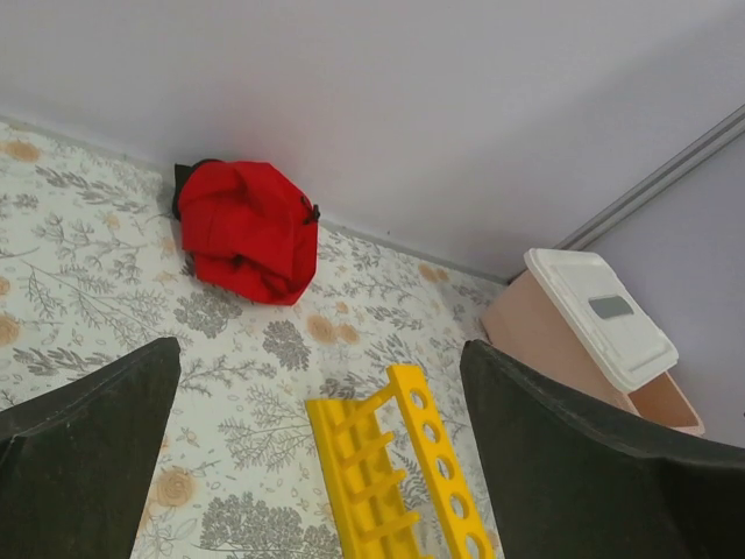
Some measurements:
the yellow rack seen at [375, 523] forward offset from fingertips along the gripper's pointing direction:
0.041m
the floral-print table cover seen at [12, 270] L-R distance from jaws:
left 0.253m
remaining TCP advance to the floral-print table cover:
0.184m
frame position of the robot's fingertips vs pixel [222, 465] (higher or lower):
higher
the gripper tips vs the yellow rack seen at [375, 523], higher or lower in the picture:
higher
